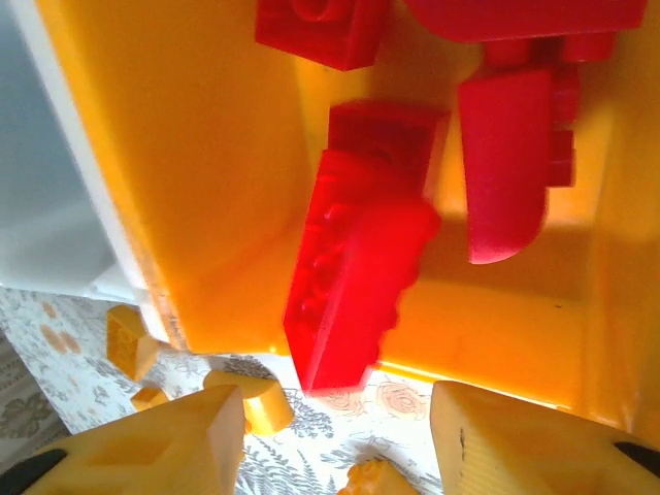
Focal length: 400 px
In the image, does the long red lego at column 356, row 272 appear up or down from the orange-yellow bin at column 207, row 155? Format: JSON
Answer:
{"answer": "down"}
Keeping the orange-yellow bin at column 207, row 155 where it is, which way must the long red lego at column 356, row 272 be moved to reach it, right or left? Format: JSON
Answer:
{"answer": "left"}
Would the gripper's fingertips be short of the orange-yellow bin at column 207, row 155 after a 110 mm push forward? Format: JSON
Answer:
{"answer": false}
